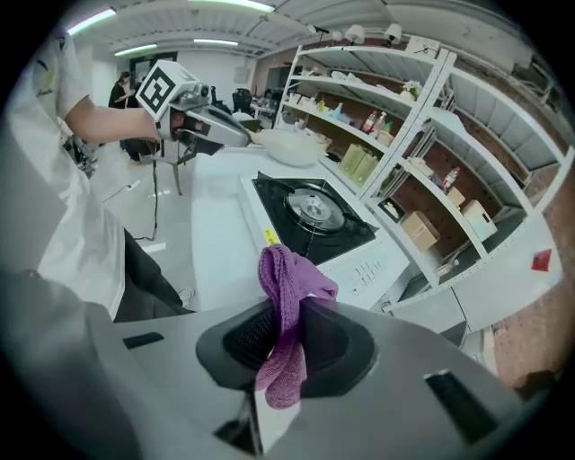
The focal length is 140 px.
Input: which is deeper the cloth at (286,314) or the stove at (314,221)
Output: Farther: the stove
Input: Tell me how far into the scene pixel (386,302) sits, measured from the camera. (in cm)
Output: It's roughly 106.3 cm from the lens.
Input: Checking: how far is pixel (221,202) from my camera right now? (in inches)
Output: I'd say 13.0 in.
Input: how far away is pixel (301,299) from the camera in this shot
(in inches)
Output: It's roughly 3.7 in from the lens.
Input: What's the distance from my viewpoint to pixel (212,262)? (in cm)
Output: Approximately 23.4 cm.
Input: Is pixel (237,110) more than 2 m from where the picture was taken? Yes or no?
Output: yes
